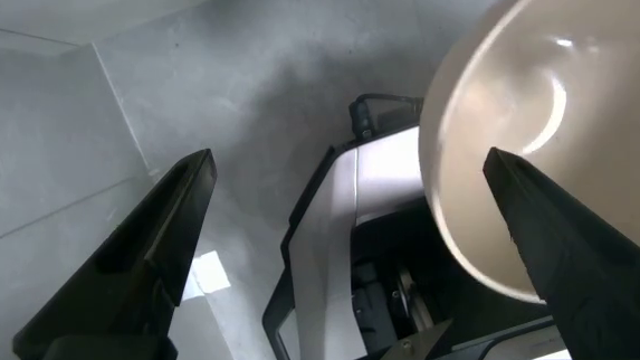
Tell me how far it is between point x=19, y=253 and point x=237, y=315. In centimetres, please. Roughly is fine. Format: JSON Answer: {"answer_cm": 47}
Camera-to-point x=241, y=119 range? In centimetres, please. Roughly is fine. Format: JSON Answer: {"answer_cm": 67}
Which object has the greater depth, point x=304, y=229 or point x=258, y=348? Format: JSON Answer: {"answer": "point x=258, y=348"}
